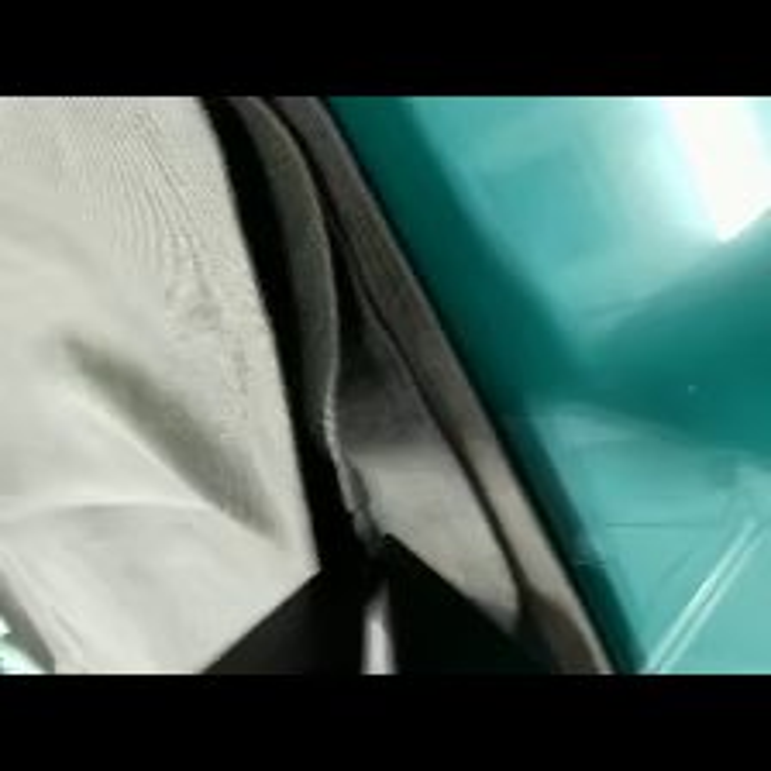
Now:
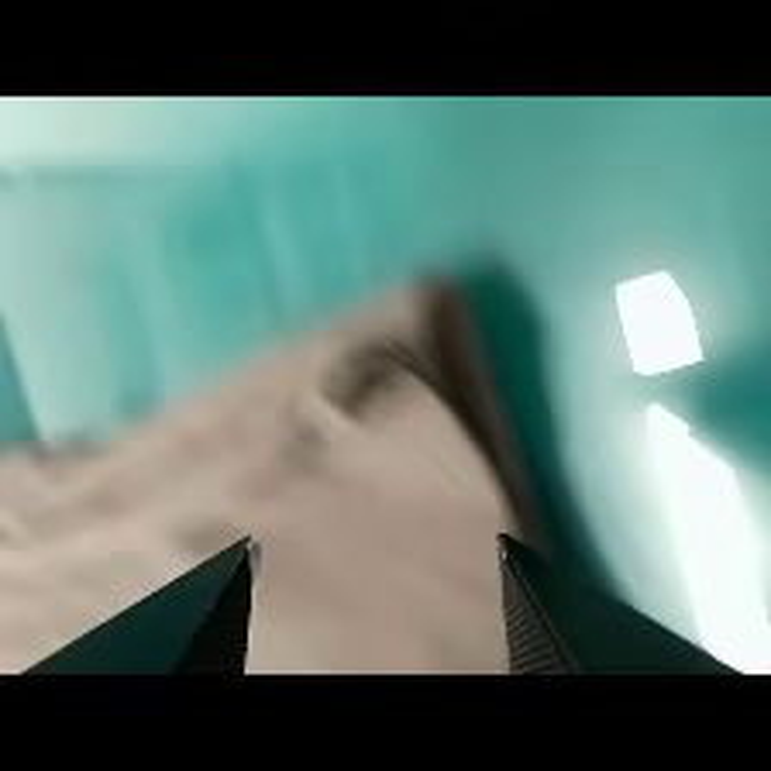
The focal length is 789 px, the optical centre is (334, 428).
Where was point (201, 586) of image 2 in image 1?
on the gripper
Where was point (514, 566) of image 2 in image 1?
on the gripper
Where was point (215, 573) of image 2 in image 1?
on the gripper
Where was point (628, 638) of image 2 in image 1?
on the gripper
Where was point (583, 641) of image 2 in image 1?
on the gripper
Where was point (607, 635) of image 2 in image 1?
on the gripper
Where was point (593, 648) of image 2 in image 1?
on the gripper
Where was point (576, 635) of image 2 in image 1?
on the gripper
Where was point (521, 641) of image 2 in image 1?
on the gripper
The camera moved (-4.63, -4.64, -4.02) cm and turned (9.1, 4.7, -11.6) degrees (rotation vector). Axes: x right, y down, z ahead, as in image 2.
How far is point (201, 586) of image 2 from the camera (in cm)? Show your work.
Same point in image 1: it moves with the camera, so can't triangulate
Depth by eye ≈ 16.5 cm
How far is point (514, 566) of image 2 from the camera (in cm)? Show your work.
Same point in image 1: it moves with the camera, so can't triangulate
Depth by eye ≈ 17.5 cm
